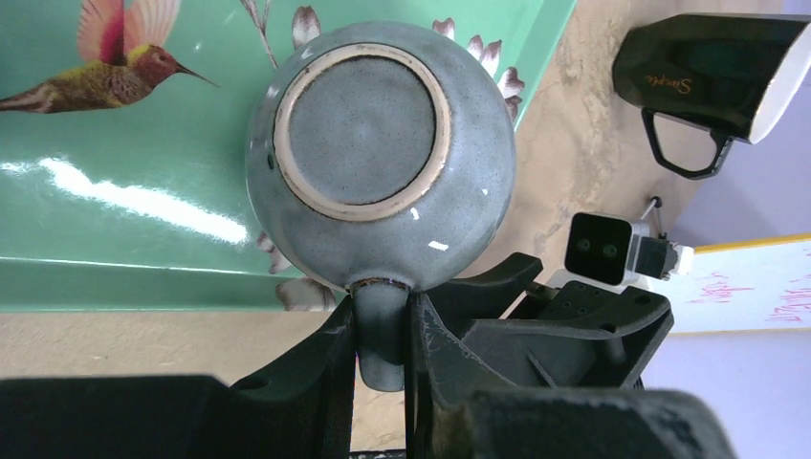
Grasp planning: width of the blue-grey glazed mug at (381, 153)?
Approx. 78 mm.
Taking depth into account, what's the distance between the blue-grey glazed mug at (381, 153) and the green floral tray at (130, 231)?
Approx. 122 mm.
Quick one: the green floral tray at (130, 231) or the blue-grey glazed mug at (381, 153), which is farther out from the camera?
The green floral tray.
